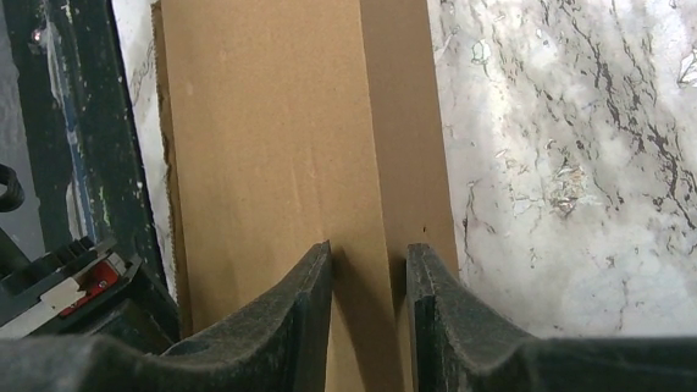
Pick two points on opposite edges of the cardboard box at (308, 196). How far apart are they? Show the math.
True span ≈ 10.7 cm
Edge pixels: (174, 210), (447, 182)
Apparent span = √((447 − 174)² + (210 − 182)²) = 274 px
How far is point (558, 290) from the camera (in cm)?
16.4
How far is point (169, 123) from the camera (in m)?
0.188
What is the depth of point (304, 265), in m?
0.121
